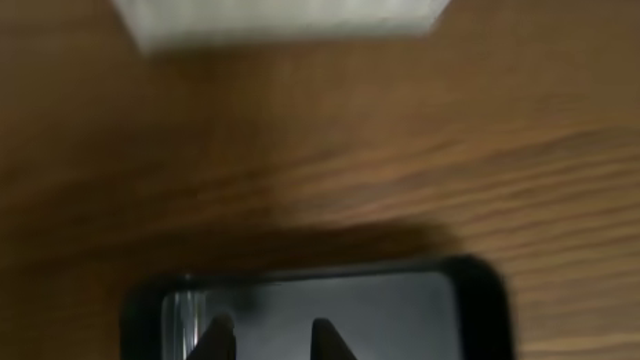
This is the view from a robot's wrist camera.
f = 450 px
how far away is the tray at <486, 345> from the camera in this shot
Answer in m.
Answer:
Estimated at 0.237 m.
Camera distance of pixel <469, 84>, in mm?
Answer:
Roughly 293 mm from the viewpoint.
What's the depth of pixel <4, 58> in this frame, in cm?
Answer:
Close to 24.9 cm.
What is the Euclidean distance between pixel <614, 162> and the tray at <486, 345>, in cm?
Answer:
My estimate is 15.1 cm.
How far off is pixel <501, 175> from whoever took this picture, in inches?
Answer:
About 11.2 in from the camera.
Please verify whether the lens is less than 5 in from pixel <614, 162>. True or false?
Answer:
False
